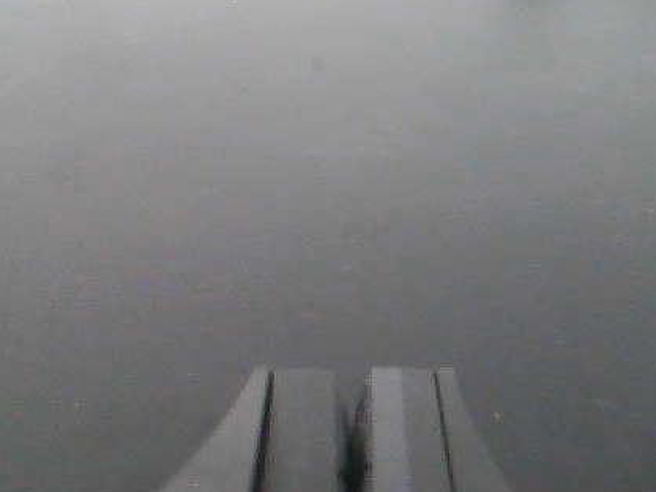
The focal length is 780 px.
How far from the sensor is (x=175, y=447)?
290mm

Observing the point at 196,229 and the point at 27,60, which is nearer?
the point at 196,229

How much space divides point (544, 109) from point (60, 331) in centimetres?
30.9

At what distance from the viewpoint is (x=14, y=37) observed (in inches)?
26.02

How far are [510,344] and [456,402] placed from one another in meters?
0.221

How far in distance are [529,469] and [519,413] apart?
0.081ft

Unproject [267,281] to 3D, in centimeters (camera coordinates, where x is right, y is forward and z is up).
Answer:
(-2.8, 36.7, -1.7)

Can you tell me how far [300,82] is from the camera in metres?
0.547

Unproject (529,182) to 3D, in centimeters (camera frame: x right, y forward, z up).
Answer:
(10.8, 41.4, 3.4)

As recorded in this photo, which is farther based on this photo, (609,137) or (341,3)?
(341,3)

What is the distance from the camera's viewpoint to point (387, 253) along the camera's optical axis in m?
0.373

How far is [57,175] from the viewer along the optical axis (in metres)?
0.465

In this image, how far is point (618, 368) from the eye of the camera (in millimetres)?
300

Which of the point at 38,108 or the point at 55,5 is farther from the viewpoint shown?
the point at 55,5

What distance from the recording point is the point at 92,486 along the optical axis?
0.909 feet

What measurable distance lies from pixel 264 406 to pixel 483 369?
0.219 meters

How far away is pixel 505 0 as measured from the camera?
2.112ft

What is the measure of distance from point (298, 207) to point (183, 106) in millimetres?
164

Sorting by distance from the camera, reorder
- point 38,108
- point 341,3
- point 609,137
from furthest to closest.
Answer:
point 341,3 > point 38,108 > point 609,137

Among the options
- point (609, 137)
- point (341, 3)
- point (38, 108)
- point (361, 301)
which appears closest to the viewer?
point (361, 301)

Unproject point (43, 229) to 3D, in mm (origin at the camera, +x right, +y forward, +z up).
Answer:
(-150, 420, 9)

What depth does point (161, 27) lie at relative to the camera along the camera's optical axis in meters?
0.664

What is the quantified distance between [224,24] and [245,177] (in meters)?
0.267
